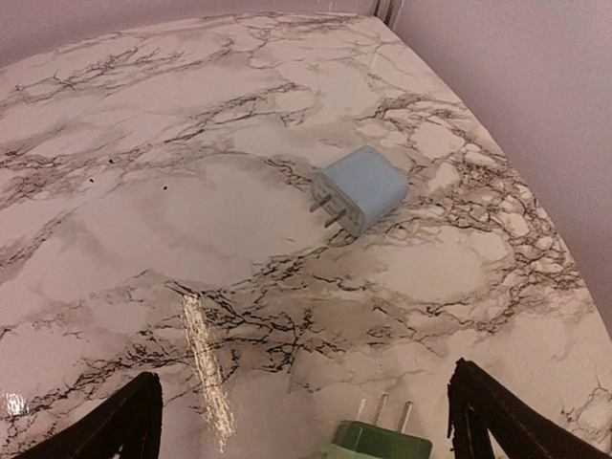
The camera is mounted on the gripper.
(1) Looking at this photo, what's the depth of the green plug at (384, 444), in cm? Number only.
Solution: 11.2
(2) what's the real distance the spot at (89, 71) to the spot at (316, 366)
Measure in cm. Number only.
Solution: 33.3
(3) What's the camera's distance to the light blue plug at (362, 187), in cm? Number only.
Solution: 18.2
